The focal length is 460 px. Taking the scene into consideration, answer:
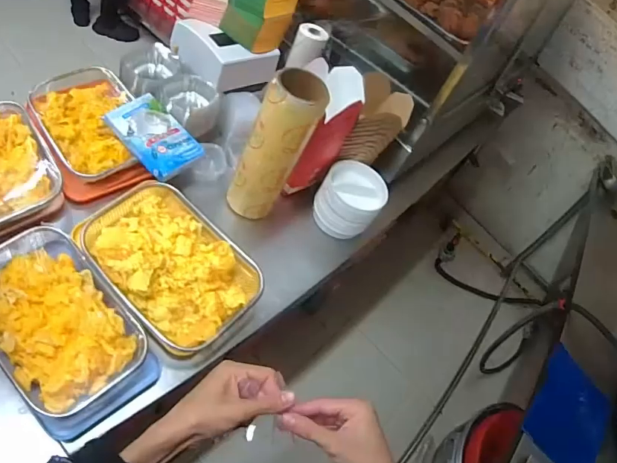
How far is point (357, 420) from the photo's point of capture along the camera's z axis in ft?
1.300

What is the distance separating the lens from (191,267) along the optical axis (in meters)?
0.742

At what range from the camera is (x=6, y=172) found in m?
0.706

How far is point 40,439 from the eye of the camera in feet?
1.722

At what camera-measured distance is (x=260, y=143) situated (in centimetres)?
74.1

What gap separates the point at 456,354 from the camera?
1768mm

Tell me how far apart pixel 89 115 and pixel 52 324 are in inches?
17.86

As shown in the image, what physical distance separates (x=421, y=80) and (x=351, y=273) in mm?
907

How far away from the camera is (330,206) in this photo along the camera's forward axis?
92.5cm

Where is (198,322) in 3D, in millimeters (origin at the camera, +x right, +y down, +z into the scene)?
(-173, 149, 715)

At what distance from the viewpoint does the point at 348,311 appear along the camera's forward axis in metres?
1.732

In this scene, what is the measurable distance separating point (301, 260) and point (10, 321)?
1.845 ft

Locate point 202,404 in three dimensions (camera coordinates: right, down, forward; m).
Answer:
(-0.087, 0.151, 0.370)

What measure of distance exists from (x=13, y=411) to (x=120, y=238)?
33.9 centimetres

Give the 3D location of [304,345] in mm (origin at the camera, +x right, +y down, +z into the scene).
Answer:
(-9, 424, 1674)

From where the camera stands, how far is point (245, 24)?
895 millimetres
